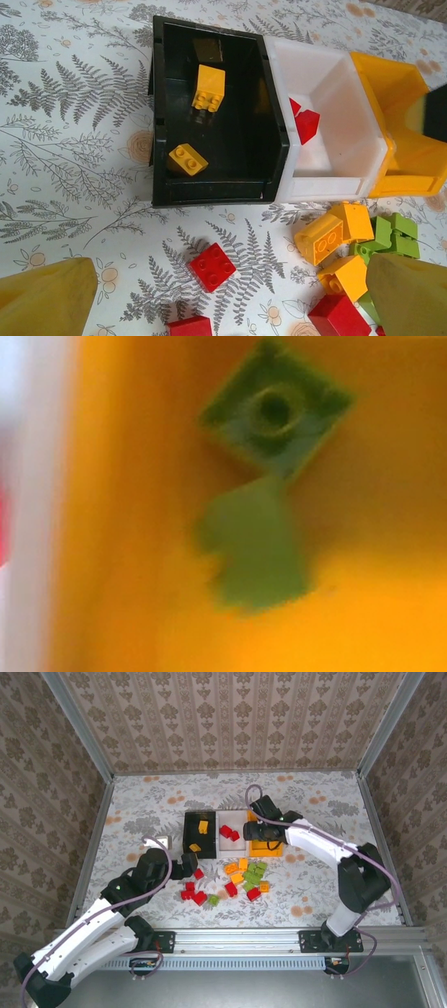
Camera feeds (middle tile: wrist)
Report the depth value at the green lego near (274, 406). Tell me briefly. Maybe 18.1 centimeters.
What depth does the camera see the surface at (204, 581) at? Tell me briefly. Maybe 19.5 centimeters.
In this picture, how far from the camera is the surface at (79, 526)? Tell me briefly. 12.2 centimeters.
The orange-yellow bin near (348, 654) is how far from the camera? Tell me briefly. Close to 19.1 centimeters.
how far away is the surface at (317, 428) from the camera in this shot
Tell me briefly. It's 18.0 centimeters away.
